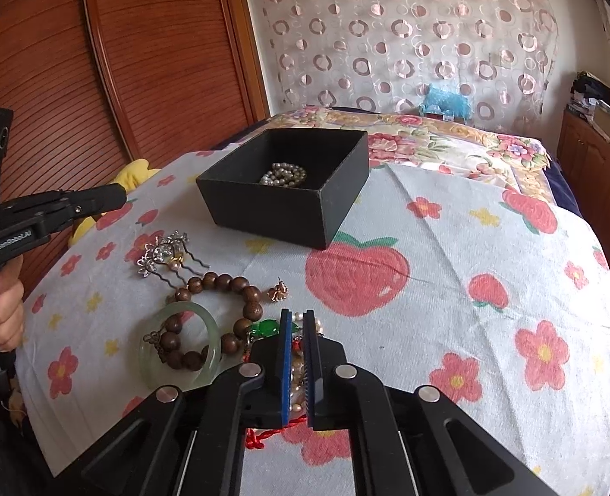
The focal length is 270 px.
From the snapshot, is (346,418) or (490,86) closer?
(346,418)

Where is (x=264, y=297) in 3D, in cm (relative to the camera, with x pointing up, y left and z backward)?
(-3.6, 3.0, -19.2)

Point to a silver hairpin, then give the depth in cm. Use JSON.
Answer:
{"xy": [165, 255], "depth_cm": 24.6}

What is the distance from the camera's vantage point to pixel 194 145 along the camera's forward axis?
1.036 meters

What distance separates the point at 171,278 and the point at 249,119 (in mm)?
1324

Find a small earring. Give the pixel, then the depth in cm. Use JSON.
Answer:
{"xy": [279, 292], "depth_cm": 18.7}

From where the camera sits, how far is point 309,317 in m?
0.115

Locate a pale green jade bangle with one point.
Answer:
(180, 346)

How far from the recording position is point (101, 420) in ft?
0.396

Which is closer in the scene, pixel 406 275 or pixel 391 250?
pixel 406 275

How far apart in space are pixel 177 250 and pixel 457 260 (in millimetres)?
259

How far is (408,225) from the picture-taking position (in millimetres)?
226

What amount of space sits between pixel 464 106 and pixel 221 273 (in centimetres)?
198.9

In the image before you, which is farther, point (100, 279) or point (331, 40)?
point (331, 40)

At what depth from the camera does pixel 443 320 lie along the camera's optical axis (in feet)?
0.509

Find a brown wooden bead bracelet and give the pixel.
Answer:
(221, 307)

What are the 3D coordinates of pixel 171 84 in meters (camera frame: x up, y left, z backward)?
(0.661, 0.529, -0.823)

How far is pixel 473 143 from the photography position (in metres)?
0.954

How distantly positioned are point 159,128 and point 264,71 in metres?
1.574

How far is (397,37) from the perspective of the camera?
1.364 m

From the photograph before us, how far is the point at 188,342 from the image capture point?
6.70 inches

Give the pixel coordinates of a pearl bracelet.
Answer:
[284, 175]
